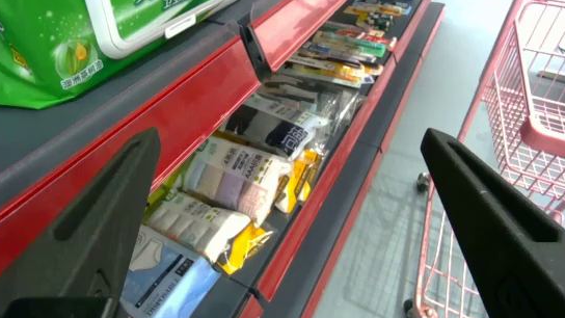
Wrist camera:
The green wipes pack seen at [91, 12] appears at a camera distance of 0.16 m.
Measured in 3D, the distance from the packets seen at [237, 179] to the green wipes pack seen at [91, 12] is 0.46 m.
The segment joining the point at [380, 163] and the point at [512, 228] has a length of 1.25 m.
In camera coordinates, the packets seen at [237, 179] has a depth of 0.60 m.
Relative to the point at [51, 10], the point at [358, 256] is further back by 0.96 m.
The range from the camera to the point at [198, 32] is 0.23 m.
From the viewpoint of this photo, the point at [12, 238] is 0.13 m away.
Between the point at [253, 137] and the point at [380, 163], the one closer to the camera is the point at [253, 137].
